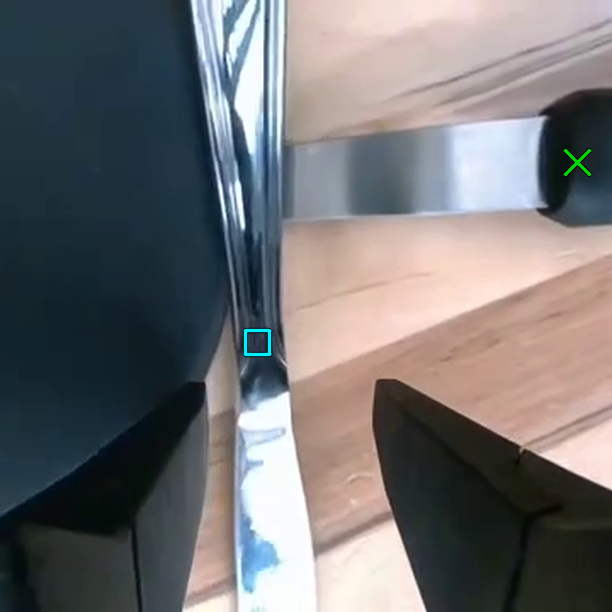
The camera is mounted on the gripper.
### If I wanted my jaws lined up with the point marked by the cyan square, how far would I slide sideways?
0.8 cm left

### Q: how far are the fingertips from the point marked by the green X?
7.0 cm

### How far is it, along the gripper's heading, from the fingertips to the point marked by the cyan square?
1.1 cm

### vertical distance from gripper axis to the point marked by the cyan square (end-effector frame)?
0.7 cm up

